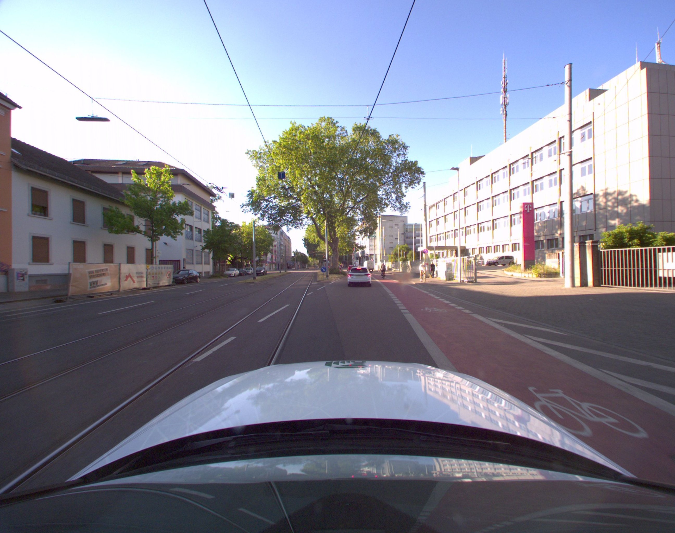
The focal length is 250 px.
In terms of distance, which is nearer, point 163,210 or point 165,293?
point 165,293

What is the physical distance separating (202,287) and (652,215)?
45.7 m

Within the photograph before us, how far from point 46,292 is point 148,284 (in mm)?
5228

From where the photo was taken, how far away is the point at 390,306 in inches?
370

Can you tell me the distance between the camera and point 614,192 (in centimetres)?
3037

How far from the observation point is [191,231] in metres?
39.7

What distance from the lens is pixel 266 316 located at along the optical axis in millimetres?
7834

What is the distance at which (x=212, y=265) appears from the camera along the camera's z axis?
47131mm

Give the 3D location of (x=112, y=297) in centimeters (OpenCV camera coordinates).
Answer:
(-1327, 187, 1461)

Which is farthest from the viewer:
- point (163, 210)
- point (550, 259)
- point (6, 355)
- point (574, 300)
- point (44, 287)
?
point (163, 210)

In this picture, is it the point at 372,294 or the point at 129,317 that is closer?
the point at 129,317

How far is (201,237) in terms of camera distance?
42.9 metres

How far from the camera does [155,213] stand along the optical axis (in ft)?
77.6

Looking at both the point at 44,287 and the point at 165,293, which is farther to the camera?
the point at 44,287

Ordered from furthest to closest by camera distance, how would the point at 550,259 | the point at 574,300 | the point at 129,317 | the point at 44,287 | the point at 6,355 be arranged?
1. the point at 550,259
2. the point at 44,287
3. the point at 574,300
4. the point at 129,317
5. the point at 6,355

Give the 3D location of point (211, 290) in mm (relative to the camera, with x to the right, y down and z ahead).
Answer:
(-9241, 1734, 17792)

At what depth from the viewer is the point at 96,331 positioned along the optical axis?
630 centimetres

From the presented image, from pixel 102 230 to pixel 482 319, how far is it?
98.1 ft

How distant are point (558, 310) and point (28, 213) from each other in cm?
2907

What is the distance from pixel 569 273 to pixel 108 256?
115 feet

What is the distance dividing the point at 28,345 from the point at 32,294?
50.9ft

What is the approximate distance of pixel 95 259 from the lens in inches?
855

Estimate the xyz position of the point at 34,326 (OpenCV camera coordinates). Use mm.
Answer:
(-8586, 1701, 7044)
